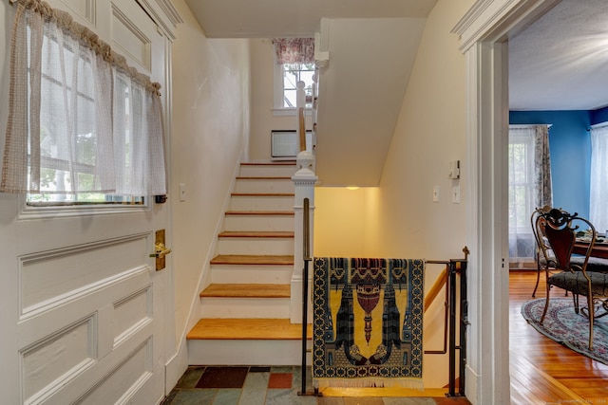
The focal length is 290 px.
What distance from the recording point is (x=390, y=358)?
61.8 inches

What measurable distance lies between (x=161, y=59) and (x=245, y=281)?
67.7 inches

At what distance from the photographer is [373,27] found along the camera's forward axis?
2.21 metres

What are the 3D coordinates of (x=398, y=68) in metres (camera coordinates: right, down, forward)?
(0.81, -1.15, 2.44)

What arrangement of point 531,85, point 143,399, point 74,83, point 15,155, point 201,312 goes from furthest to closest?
point 531,85, point 201,312, point 143,399, point 74,83, point 15,155

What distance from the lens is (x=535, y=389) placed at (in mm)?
1857

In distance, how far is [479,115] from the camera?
4.86 feet

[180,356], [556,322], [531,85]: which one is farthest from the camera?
[531,85]

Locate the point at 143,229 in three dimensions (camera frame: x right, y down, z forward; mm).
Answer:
(-811, 135, 1446)

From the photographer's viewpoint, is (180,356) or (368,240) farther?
(368,240)

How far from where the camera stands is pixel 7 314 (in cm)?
79

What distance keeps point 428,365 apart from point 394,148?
196 cm

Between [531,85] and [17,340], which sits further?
[531,85]

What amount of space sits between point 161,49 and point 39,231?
3.93 feet

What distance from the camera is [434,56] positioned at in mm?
2004

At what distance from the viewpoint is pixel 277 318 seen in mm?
2178

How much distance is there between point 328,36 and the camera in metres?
2.25

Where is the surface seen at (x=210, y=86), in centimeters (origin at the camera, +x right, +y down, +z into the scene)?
(-83, -103, 254)

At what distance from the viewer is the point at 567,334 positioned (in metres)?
2.57

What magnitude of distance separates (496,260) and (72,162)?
189 cm

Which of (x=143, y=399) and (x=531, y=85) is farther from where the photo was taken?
(x=531, y=85)

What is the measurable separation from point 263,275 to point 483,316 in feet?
5.19

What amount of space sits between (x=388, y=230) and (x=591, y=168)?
401 cm
